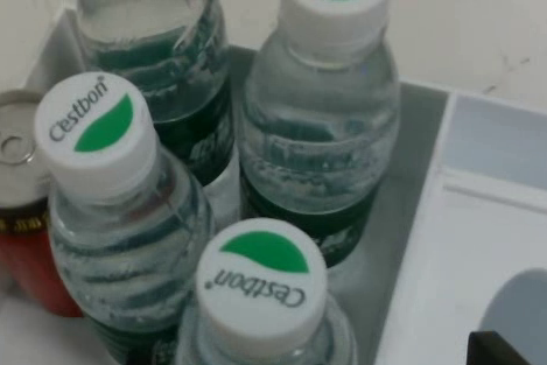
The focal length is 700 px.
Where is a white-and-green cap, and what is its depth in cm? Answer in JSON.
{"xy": [96, 137], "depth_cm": 19.0}
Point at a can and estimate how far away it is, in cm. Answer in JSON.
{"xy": [0, 183], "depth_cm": 26.8}
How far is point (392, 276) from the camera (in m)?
0.323
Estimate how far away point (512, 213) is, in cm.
29.3
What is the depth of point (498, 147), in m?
0.328
